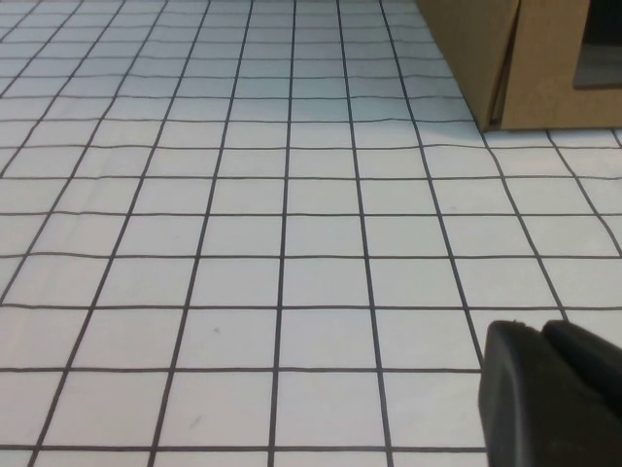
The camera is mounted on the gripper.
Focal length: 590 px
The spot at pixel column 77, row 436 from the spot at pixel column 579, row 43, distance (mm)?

Approx. 380 millimetres.

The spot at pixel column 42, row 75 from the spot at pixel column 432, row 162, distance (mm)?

Approx. 356 millimetres.

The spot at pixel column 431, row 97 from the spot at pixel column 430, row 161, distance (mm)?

Approx. 98 millimetres.

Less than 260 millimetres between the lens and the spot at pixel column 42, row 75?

No.

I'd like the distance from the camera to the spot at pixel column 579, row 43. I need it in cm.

Approx. 39.8 centimetres.

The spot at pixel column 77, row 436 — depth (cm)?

Approx. 24.9 centimetres.

